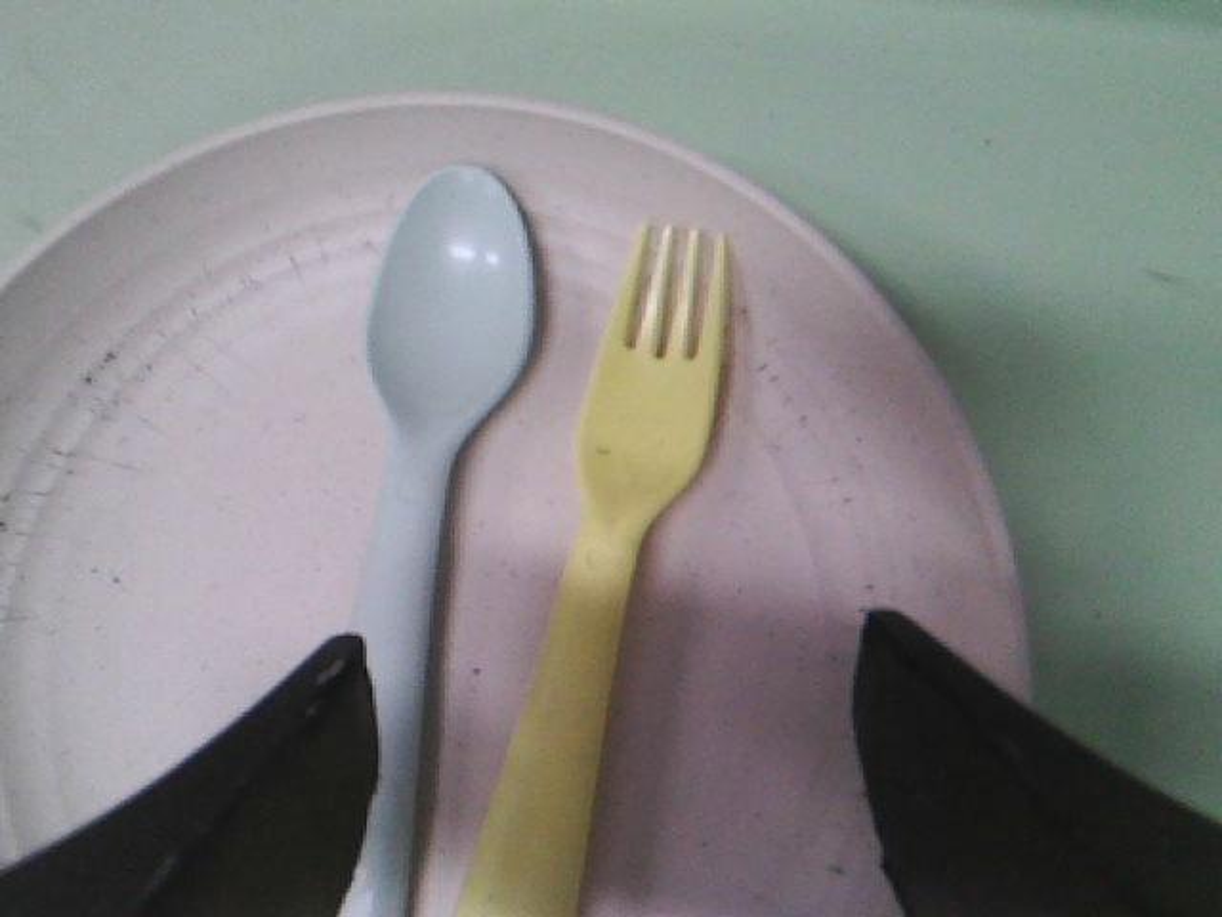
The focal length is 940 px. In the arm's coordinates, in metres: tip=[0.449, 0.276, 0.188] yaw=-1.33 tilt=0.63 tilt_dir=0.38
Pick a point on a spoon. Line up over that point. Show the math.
Spoon: at (440, 325)
Where the gripper would land: (661, 691)
Gap right in the picture ~ -0.039 m
Gap up in the picture ~ 0.068 m
Picture right, in the arm's axes = (cos(yaw), sin(yaw)) = (cos(-1.33), sin(-1.33)) = (0.238, -0.971)
Picture up, in the arm's axes = (-sin(yaw), cos(yaw)) = (0.971, 0.238)
Move = gap right * picture right + gap up * picture up = -0.039 * (0.238, -0.971) + 0.068 * (0.971, 0.238) = (0.057, 0.054) m
Target = tip + move = (0.449, 0.276) + (0.057, 0.054) = (0.506, 0.330) m
Distance to move = sqrt(0.057**2 + 0.054**2) = 0.079 m
Already lined up (within 0.02 m)? 0.079 >= 0.02, so no
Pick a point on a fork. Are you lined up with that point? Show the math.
Fork: at (640, 442)
Where the gripper would land: (661, 691)
Gap right in the picture ~ -0.002 m
Gap up in the picture ~ 0.046 m
Picture right, in the arm's axes = (cos(yaw), sin(yaw)) = (cos(-1.33), sin(-1.33)) = (0.238, -0.971)
Picture up, in the arm's axes = (-sin(yaw), cos(yaw)) = (0.971, 0.238)
Move = gap right * picture right + gap up * picture up = -0.002 * (0.238, -0.971) + 0.046 * (0.971, 0.238) = (0.044, 0.013) m
Target = tip + move = (0.449, 0.276) + (0.044, 0.013) = (0.493, 0.289) m
Distance to move = sqrt(0.044**2 + 0.013**2) = 0.046 m
Lined up (within 0.02 m)? 0.046 >= 0.02, so no
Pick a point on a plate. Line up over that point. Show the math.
Plate: at (193, 478)
Where the gripper would land: (661, 691)
Gap right in the picture ~ -0.090 m
Gap up in the picture ~ 0.042 m
Picture right, in the arm's axes = (cos(yaw), sin(yaw)) = (cos(-1.33), sin(-1.33)) = (0.238, -0.971)
Picture up, in the arm's axes = (-sin(yaw), cos(yaw)) = (0.971, 0.238)
Move = gap right * picture right + gap up * picture up = -0.090 * (0.238, -0.971) + 0.042 * (0.971, 0.238) = (0.019, 0.097) m
Target = tip + move = (0.449, 0.276) + (0.019, 0.097) = (0.468, 0.373) m
Distance to move = sqrt(0.019**2 + 0.097**2) = 0.099 m
Already lined up (within 0.02 m)? 0.099 >= 0.02, so no
